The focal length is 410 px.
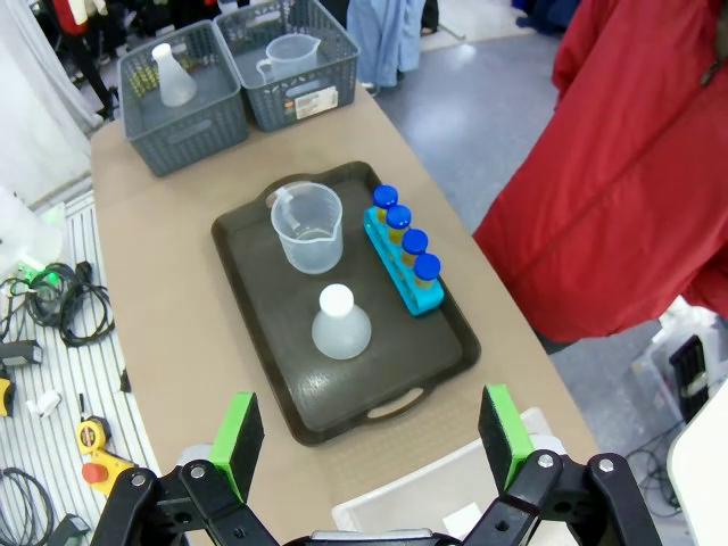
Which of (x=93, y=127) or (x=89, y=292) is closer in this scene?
(x=89, y=292)

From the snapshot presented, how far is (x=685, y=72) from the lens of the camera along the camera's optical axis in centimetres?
29.6

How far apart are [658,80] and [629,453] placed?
5.061 ft

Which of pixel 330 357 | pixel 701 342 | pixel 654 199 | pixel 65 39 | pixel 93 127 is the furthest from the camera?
pixel 93 127

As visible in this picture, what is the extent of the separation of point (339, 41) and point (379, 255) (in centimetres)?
44.8

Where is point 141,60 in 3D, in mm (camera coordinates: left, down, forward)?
(490, -481, 723)

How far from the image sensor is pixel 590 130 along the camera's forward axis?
0.46 meters

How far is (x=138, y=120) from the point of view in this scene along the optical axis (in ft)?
2.35

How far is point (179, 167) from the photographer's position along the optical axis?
28.00 inches

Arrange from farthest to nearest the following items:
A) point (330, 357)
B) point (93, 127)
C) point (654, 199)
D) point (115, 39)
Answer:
point (115, 39)
point (93, 127)
point (330, 357)
point (654, 199)

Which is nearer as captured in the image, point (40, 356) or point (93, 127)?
point (40, 356)

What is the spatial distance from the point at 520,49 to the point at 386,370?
2572 millimetres

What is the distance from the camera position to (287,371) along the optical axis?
57.0 cm

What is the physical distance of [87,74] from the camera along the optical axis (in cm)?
161.6

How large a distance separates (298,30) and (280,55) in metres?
0.20

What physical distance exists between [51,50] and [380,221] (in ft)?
6.83

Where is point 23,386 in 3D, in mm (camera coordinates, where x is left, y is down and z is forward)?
(760, 235, 671)

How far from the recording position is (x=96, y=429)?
0.61 meters

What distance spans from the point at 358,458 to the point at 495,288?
327 mm

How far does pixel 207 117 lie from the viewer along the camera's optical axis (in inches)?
25.12

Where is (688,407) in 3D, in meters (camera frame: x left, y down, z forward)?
(-1.256, 0.495, 1.195)

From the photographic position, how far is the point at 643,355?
1.38 m

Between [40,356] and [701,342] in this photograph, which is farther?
[701,342]
